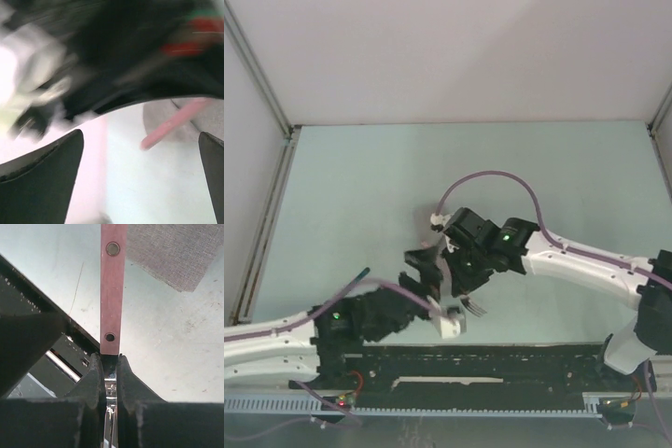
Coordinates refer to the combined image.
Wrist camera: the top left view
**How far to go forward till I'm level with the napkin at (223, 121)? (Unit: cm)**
8.8 cm

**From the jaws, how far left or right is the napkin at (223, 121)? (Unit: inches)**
Right by 4.6 in

